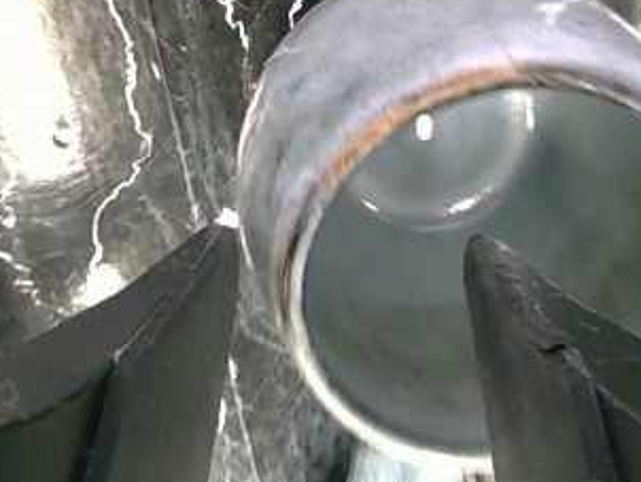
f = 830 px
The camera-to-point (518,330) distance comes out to 10.7 centimeters.
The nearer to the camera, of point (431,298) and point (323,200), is point (323,200).
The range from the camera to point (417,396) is 16.7 centimeters.
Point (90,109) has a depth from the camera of 21.3 centimeters.
